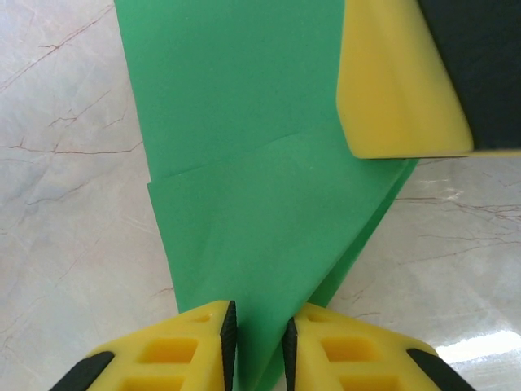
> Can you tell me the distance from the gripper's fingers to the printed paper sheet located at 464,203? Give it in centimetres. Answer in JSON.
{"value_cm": null}
